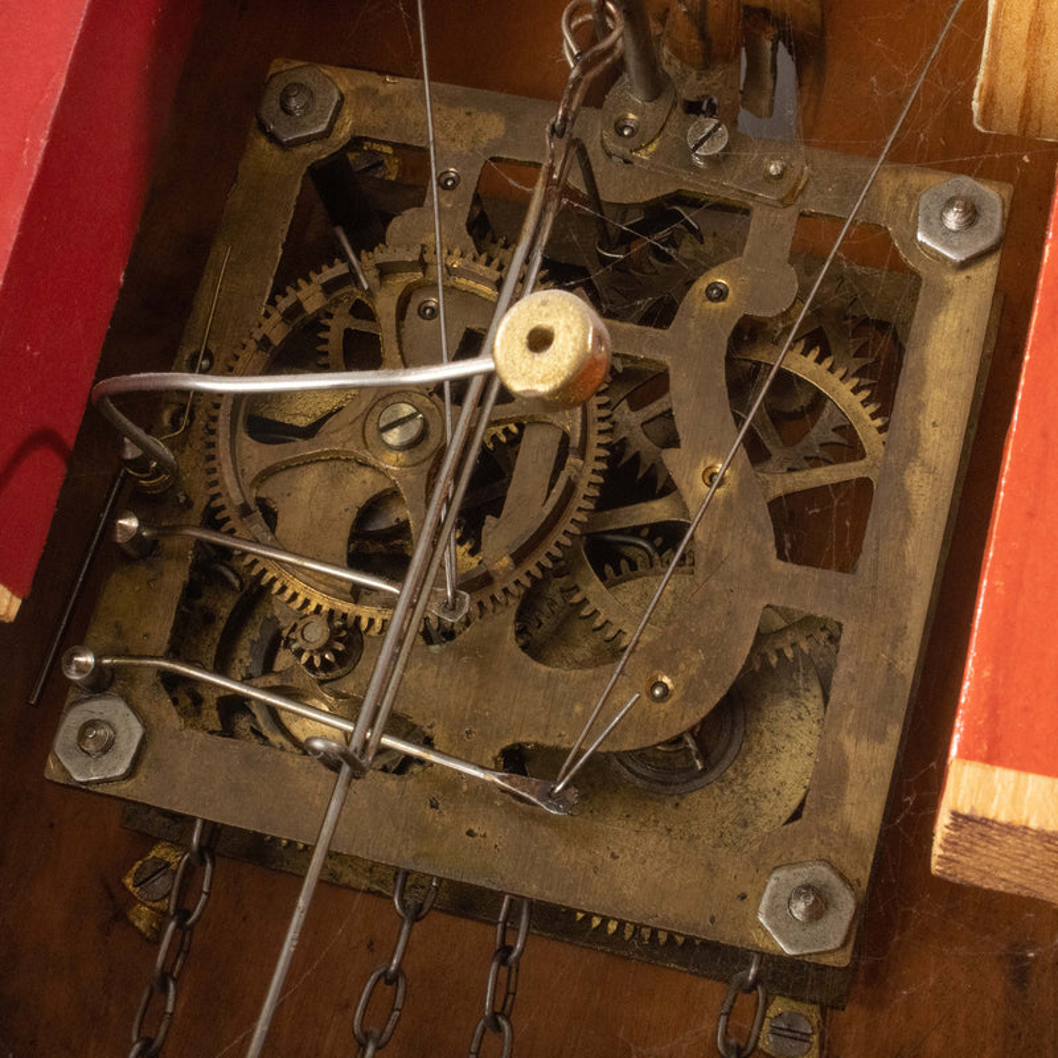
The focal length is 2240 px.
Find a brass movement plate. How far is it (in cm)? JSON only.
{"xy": [571, 511], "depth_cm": 25.1}
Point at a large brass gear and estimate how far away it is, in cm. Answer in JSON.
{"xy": [373, 480], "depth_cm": 25.7}
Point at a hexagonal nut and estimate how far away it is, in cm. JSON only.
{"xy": [812, 907], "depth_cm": 23.8}
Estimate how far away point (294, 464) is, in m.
0.259
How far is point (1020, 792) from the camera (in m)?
0.198
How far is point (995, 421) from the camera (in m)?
0.277
